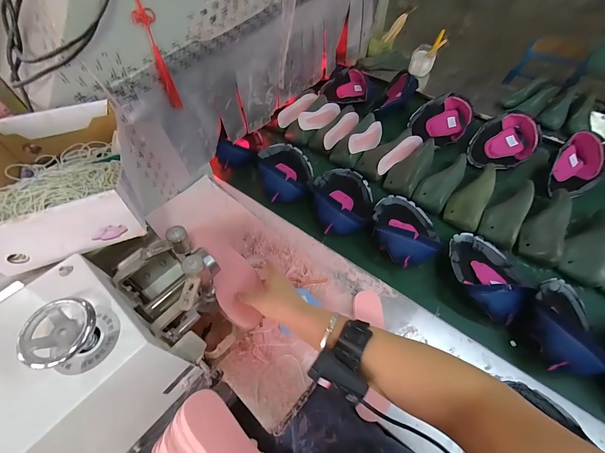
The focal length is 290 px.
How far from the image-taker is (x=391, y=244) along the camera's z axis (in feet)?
2.165

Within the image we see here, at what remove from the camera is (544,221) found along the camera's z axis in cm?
73.1

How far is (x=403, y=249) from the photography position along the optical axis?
65.7 centimetres

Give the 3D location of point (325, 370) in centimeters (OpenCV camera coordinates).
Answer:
(2.7, 17.2, 34.1)

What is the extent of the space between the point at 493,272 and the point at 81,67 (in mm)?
919

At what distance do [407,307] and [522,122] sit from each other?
0.749m

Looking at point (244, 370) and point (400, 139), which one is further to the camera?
point (400, 139)

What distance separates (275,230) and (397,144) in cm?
46.7

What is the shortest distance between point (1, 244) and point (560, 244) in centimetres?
104.7

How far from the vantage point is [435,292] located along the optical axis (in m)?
0.664

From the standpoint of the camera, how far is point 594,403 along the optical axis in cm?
53.0

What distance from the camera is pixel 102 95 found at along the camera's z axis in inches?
20.33

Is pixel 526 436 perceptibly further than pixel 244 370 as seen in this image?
No

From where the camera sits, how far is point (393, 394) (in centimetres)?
34.0

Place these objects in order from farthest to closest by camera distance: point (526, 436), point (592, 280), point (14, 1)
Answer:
1. point (592, 280)
2. point (14, 1)
3. point (526, 436)

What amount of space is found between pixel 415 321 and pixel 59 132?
2.443 feet

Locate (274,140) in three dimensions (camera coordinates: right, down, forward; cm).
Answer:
(-10.1, -31.0, 103.1)

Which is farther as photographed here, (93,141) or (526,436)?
(93,141)

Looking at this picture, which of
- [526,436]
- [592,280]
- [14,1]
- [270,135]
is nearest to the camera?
[526,436]

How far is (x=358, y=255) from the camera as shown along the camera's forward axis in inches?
28.10

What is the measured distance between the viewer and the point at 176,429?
337 millimetres

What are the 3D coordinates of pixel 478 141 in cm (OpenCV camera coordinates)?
(58.1, -28.1, 94.5)

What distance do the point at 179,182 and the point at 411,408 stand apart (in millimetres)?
704
